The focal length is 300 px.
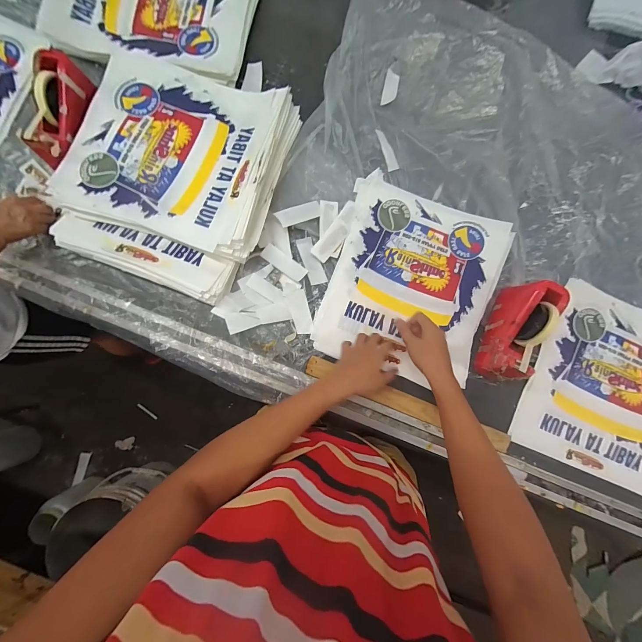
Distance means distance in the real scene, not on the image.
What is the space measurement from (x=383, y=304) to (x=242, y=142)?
1.422ft

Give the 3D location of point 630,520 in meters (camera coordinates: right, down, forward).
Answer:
(0.648, 0.418, 0.618)

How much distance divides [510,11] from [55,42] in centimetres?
107.6

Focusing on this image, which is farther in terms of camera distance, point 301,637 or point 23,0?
point 23,0

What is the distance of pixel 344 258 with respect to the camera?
2.080 ft

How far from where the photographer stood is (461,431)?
42.1 cm

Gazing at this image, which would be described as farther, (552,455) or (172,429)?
(172,429)

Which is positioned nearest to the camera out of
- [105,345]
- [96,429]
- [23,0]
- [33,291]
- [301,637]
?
[301,637]

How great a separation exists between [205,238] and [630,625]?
2.245 m

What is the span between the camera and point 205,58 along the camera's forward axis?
64.2cm

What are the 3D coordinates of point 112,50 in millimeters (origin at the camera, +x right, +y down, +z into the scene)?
(-431, -558, 610)

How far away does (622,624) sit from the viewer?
1271mm

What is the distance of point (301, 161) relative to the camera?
64.5 cm

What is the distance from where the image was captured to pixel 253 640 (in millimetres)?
191

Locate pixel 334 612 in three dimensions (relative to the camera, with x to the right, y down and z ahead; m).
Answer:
(0.010, 0.226, 0.229)

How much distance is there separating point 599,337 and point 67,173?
3.739 feet

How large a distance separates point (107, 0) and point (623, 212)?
4.093 ft

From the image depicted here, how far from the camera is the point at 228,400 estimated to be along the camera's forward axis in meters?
1.375

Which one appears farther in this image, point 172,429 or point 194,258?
point 172,429

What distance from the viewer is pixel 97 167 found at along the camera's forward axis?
0.572 metres

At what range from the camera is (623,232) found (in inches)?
27.06

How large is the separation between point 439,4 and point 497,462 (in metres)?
1.029

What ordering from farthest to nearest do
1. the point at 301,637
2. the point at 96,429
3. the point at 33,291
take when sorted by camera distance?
the point at 96,429, the point at 33,291, the point at 301,637
